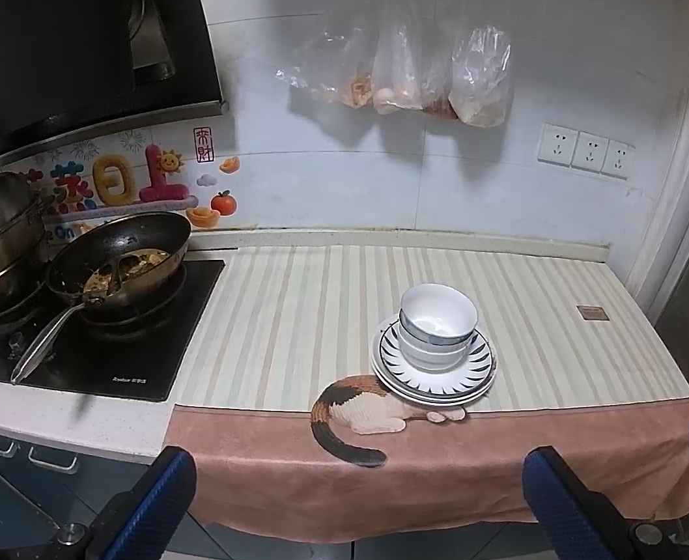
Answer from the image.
[INFO] Distance (the spot at pixel 576,65, the striped cloth-covered tabletop at 550,307) (millimetres): 547
